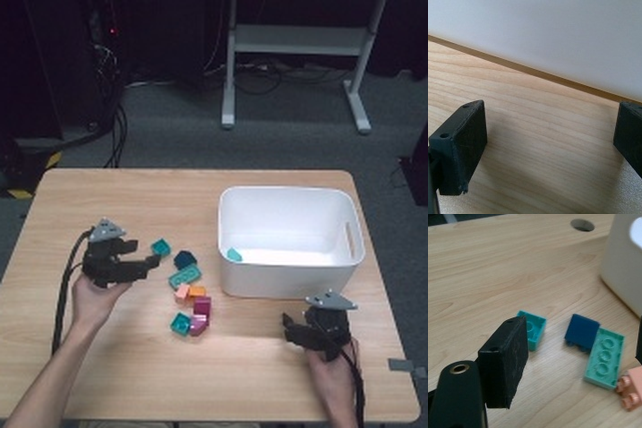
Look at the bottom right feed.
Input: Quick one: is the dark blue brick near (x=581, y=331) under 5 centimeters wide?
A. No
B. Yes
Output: B.
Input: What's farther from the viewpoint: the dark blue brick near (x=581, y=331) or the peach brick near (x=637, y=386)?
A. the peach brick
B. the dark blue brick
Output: B.
